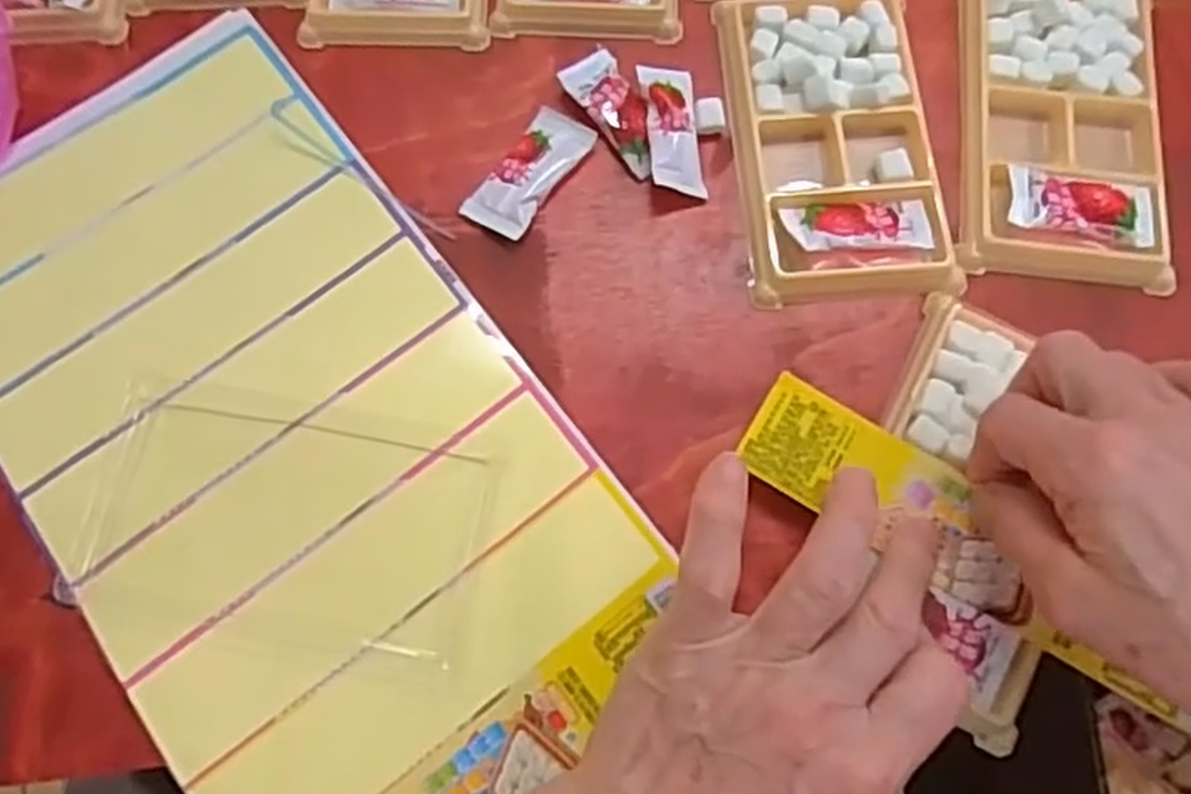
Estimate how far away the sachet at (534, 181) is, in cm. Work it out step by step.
Endpoints: (573, 118), (485, 229)
Actual size ≈ 5.7 cm
Apparent size = √((573 − 485)² + (229 − 118)²) = 142 px
Focal length ≈ 960 px
Depth = focal length × actual size / apparent size = 960 × 5.7 / 142 = 38.5 cm
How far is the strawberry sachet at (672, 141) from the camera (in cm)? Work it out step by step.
Endpoints: (663, 68), (680, 195)
Actual size ≈ 5.2 cm
Apparent size = √((680 − 663)² + (195 − 68)²) = 128 px
Depth = focal length × actual size / apparent size = 960 × 5.2 / 128 = 39.0 cm
